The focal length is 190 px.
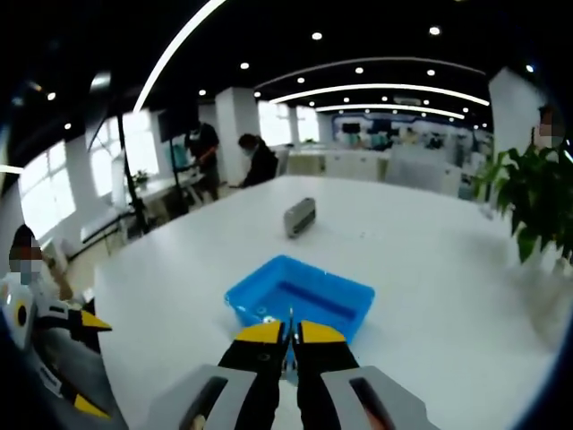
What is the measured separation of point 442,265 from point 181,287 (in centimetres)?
54.7

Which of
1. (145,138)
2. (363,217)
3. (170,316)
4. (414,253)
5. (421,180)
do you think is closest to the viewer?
(170,316)

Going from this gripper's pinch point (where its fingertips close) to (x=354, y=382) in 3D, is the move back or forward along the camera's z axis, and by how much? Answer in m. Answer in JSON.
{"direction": "back", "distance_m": 0.078}

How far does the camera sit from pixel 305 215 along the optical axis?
0.480 metres

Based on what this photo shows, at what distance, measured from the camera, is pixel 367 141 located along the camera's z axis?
473.6 centimetres

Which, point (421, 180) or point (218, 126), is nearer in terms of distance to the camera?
point (421, 180)

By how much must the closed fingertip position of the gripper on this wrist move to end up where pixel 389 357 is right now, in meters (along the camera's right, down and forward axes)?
(0.121, 0.101, 0.046)

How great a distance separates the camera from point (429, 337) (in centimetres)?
17.6

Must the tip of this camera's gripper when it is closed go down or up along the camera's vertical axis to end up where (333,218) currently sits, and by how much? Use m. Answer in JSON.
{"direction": "up", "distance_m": 0.091}

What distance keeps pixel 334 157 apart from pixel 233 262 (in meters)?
2.605

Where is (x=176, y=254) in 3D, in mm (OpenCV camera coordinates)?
(-302, 72, 440)

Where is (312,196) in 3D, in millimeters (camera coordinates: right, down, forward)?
(92, -127, 753)

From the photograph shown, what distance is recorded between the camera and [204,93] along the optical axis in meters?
3.136

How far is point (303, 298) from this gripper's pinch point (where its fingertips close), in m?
0.169

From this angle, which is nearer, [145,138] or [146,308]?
[146,308]

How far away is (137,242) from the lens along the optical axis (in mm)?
537

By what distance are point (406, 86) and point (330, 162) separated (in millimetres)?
3056

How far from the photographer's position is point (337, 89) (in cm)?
369.1

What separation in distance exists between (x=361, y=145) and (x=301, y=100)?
7.939ft

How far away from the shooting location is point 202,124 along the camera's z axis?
1984 mm

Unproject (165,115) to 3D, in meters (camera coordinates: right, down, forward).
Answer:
(-1.231, -1.122, 1.322)

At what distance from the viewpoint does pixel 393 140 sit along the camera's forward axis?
14.400 feet

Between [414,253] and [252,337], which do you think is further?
[414,253]

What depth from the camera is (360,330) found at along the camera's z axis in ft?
0.723

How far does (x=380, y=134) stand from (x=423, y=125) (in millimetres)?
1419

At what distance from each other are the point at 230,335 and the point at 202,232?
398mm

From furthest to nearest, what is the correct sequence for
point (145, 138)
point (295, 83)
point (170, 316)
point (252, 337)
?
point (295, 83)
point (145, 138)
point (170, 316)
point (252, 337)
